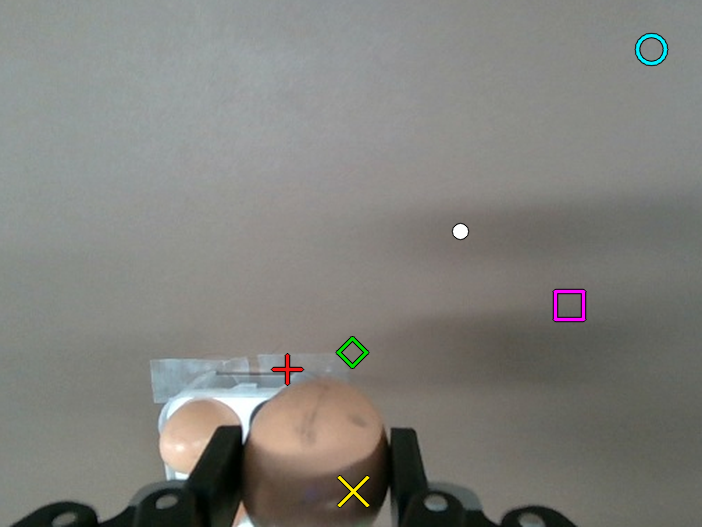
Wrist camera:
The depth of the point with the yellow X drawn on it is 5.6 inches.
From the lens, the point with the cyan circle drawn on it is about 10.8 inches away.
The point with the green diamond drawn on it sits 13.0 inches from the camera.
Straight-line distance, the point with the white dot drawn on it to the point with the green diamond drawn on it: 3.9 inches.
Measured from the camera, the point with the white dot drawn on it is 12.1 inches away.
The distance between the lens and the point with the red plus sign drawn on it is 13.3 inches.
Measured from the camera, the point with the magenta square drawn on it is 12.1 inches away.
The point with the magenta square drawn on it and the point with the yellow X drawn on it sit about 8.3 inches from each other.
